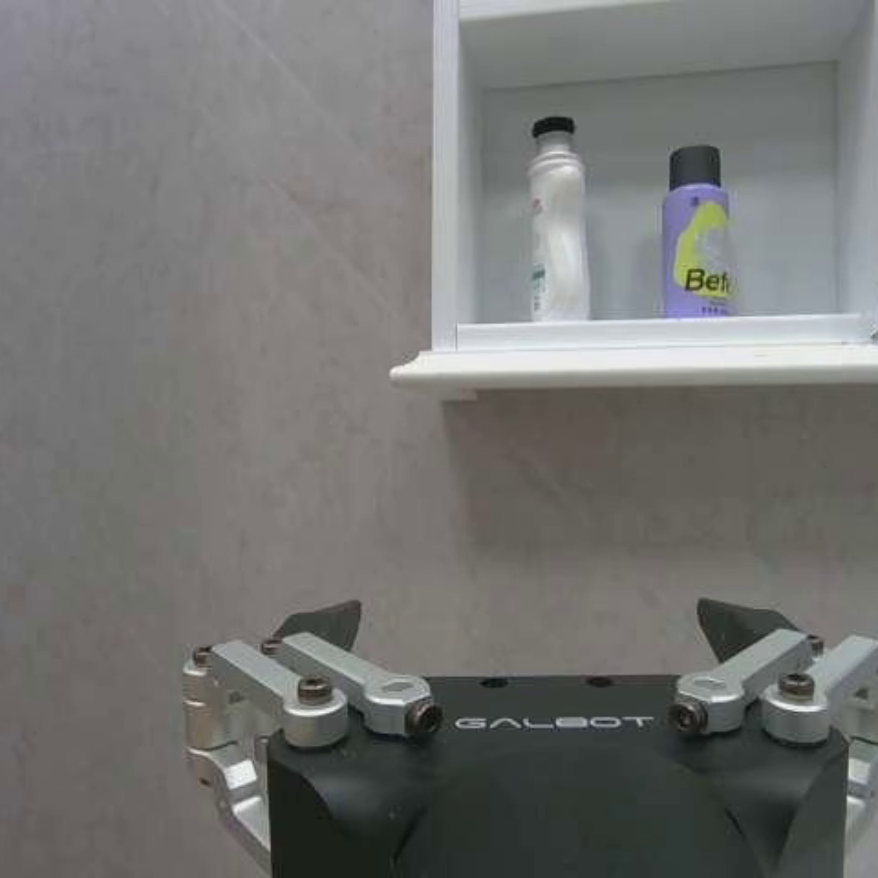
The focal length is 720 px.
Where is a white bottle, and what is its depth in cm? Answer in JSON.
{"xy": [560, 291], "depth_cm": 48.5}
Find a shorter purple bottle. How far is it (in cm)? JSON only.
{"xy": [695, 220], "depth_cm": 47.0}
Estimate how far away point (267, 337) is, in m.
0.61
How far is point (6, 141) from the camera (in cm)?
65.7
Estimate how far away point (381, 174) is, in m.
0.59
